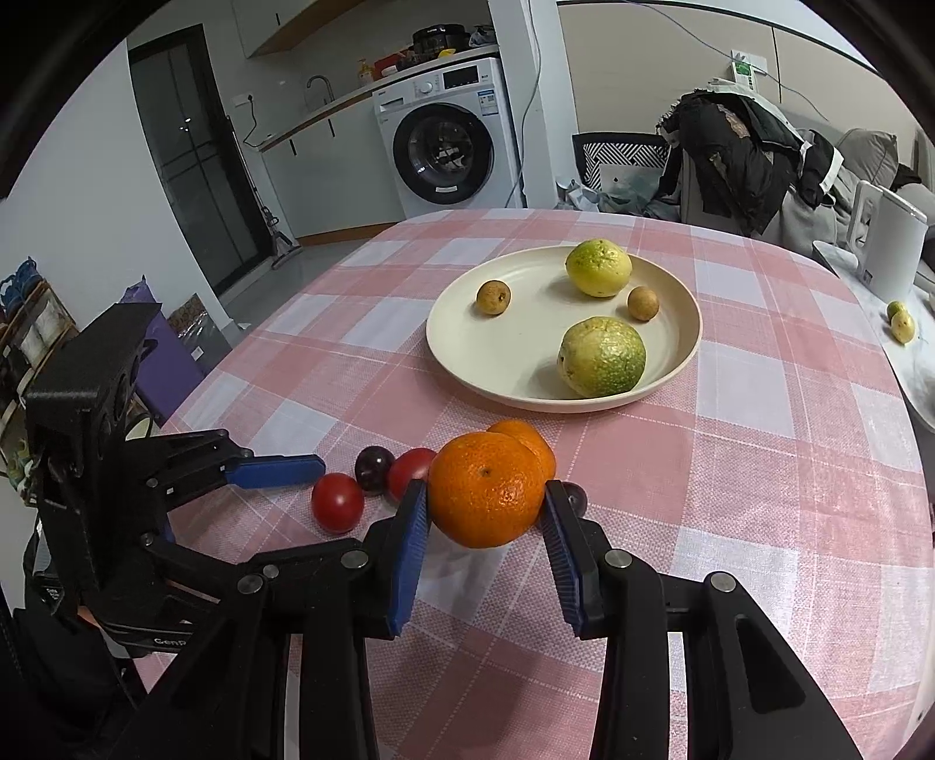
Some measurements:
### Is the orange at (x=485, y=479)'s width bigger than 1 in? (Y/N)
Y.

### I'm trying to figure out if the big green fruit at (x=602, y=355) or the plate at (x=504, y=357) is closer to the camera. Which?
The big green fruit.

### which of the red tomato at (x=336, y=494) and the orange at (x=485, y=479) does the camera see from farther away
The red tomato.

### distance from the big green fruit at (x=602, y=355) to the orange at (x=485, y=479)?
About 10.0 cm.

